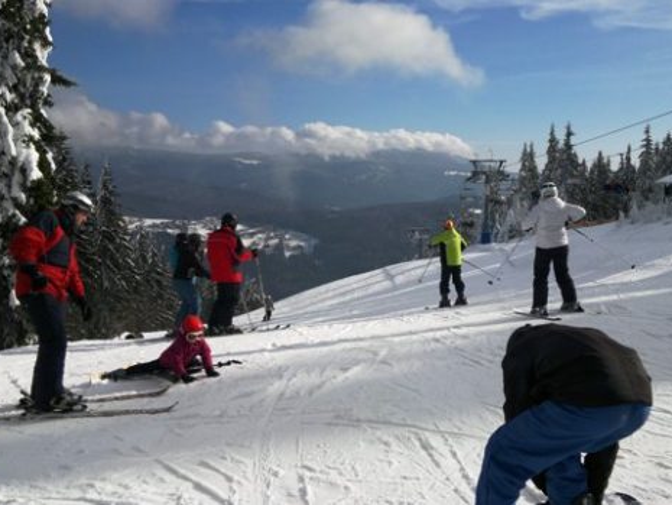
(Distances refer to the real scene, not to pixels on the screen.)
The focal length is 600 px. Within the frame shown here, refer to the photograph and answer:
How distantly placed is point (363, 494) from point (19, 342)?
16094 mm

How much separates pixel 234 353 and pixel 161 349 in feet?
5.50

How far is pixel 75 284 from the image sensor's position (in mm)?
6016

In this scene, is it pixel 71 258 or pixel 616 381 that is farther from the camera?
pixel 71 258

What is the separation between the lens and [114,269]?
36986 millimetres

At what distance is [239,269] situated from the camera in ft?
36.5

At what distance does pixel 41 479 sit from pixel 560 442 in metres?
3.77

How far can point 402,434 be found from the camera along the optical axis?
5.23m

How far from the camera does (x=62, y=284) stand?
582cm

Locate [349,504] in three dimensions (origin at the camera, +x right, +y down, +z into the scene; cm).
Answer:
(9, 168, 399)

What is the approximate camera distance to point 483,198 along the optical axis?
51.6 m

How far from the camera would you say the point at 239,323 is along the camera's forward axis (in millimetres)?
18086

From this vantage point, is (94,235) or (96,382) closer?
(96,382)

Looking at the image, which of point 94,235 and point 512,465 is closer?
point 512,465

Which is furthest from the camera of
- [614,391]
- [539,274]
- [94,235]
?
[94,235]

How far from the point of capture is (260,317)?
22335 millimetres

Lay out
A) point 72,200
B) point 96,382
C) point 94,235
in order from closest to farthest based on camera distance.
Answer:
point 72,200 → point 96,382 → point 94,235

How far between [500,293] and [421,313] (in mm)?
4758

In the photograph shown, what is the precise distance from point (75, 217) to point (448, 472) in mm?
4153

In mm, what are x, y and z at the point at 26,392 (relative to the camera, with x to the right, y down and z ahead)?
(-3335, 1515, 6626)

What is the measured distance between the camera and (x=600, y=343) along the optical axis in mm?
2769

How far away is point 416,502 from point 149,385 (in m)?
4.15

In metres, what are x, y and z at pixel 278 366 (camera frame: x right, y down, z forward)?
(-0.75, 1.48, 7.82)
